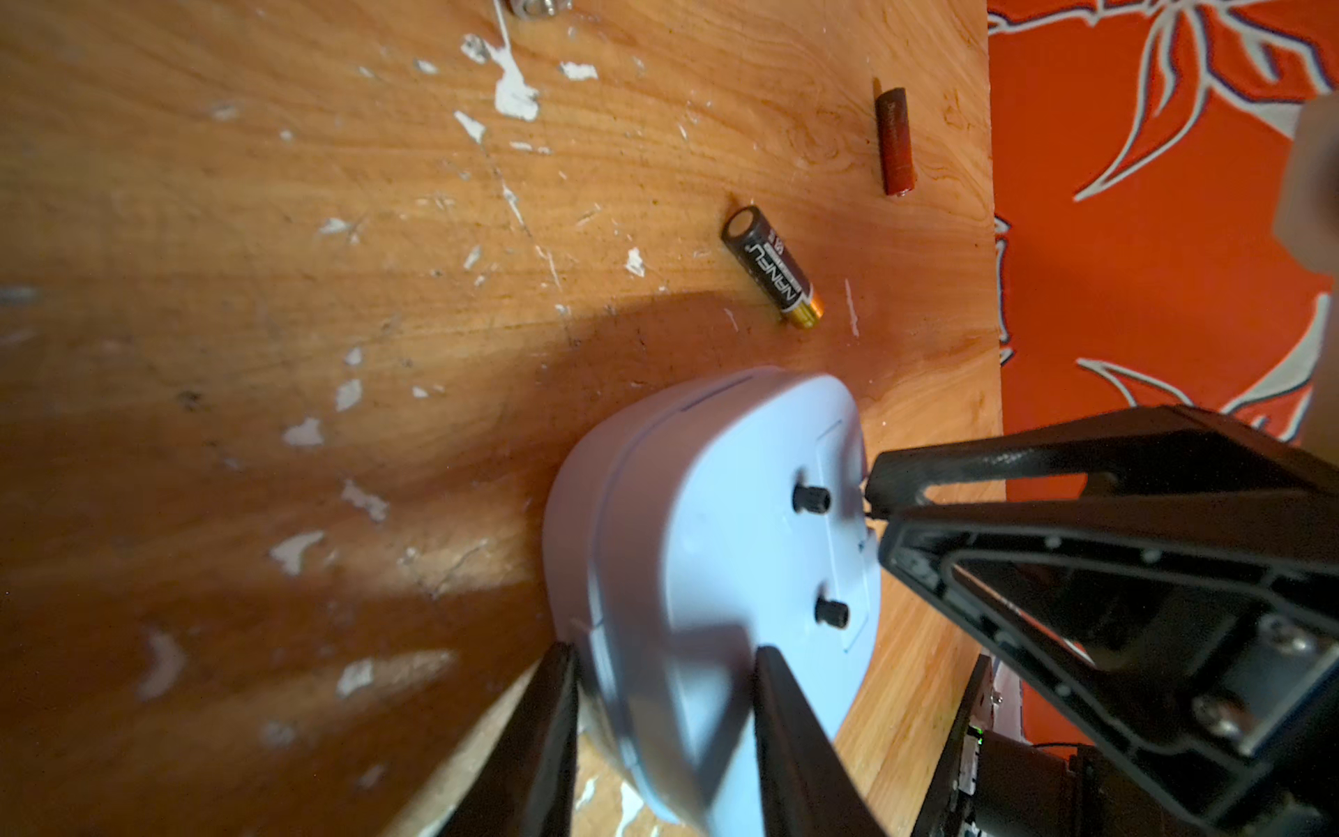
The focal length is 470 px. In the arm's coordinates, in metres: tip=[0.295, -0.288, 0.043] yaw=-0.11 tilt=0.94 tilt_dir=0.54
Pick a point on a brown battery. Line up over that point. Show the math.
Brown battery: at (890, 106)
Spot straight below the gripper: (678, 670)
Error right in the picture ~ 0.180 m
Error up in the picture ~ 0.203 m
Picture right, in the arm's axes = (cos(yaw), sin(yaw)) = (cos(-0.11), sin(-0.11)) = (0.994, -0.110)
Picture up, in the arm's axes = (-sin(yaw), cos(yaw)) = (0.110, 0.994)
Move = error right * picture right + error up * picture up = 0.180 * (0.994, -0.110) + 0.203 * (0.110, 0.994) = (0.201, 0.182) m
Goal = tip + move = (0.295, -0.288) + (0.201, 0.182) = (0.496, -0.106) m
Length of the move = sqrt(0.201**2 + 0.182**2) = 0.271 m
Lined up before the move (within 0.02 m)? 0.271 >= 0.02, so no
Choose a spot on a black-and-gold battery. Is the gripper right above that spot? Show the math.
Black-and-gold battery: at (750, 236)
Spot straight below the gripper: (678, 670)
Error right in the picture ~ 0.049 m
Error up in the picture ~ 0.101 m
Picture right, in the arm's axes = (cos(yaw), sin(yaw)) = (cos(-0.11), sin(-0.11)) = (0.994, -0.110)
Picture up, in the arm's axes = (-sin(yaw), cos(yaw)) = (0.110, 0.994)
Move = error right * picture right + error up * picture up = 0.049 * (0.994, -0.110) + 0.101 * (0.110, 0.994) = (0.060, 0.095) m
Goal = tip + move = (0.295, -0.288) + (0.060, 0.095) = (0.355, -0.193) m
Length of the move = sqrt(0.060**2 + 0.095**2) = 0.112 m
Lined up (within 0.02 m)? 0.112 >= 0.02, so no
